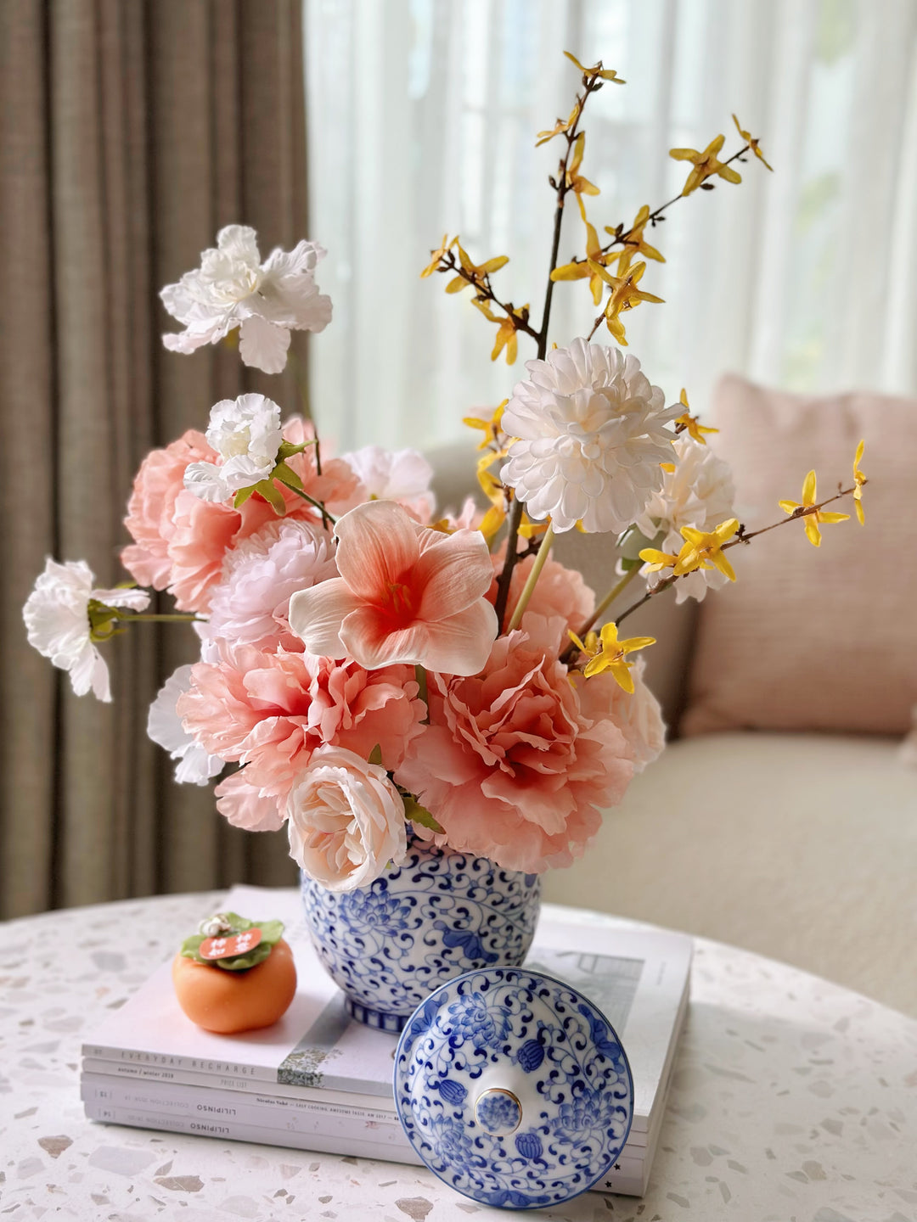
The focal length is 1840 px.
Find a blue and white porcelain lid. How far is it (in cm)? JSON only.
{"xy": [514, 1089], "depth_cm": 84.8}
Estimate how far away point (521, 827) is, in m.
0.856
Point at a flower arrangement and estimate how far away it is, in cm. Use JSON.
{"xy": [410, 593], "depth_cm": 82.8}
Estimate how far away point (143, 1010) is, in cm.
99.3
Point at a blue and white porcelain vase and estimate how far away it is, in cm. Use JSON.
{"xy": [419, 927], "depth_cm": 92.5}
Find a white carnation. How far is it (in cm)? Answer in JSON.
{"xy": [586, 438], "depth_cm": 79.3}
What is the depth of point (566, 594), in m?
0.936
